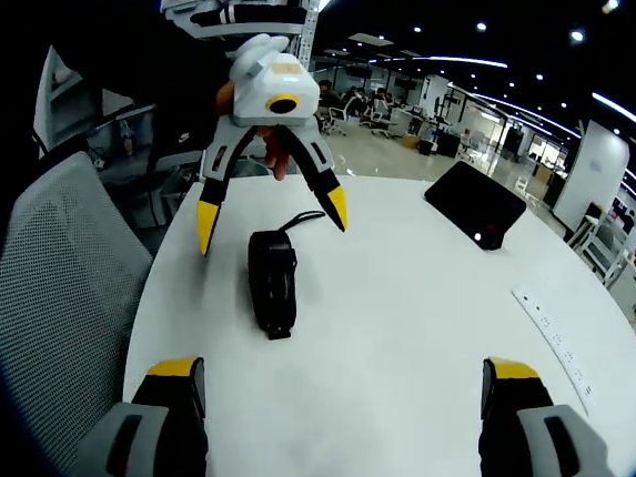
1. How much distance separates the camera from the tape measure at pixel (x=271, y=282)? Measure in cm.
Estimated at 20.9 centimeters.
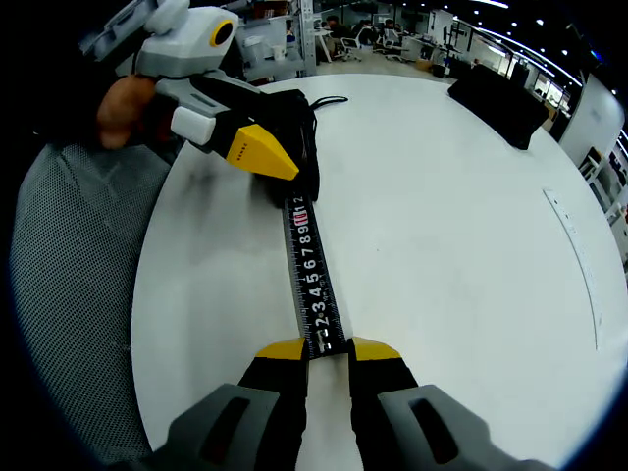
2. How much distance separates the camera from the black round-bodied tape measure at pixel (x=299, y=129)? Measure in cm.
Estimated at 13.5 centimeters.
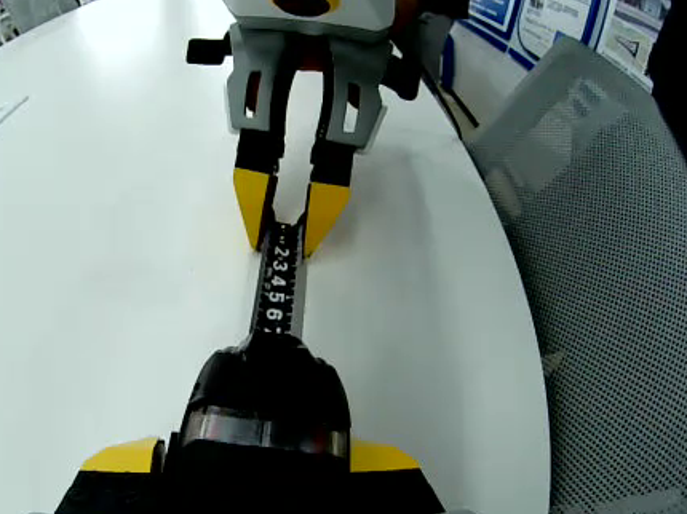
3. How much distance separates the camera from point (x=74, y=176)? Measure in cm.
Estimated at 20.5 centimeters.
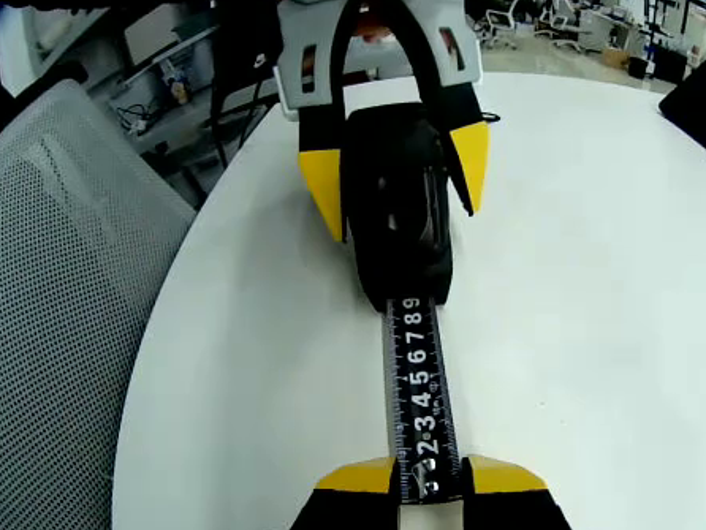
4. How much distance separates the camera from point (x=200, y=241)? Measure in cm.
Estimated at 26.2 centimeters.
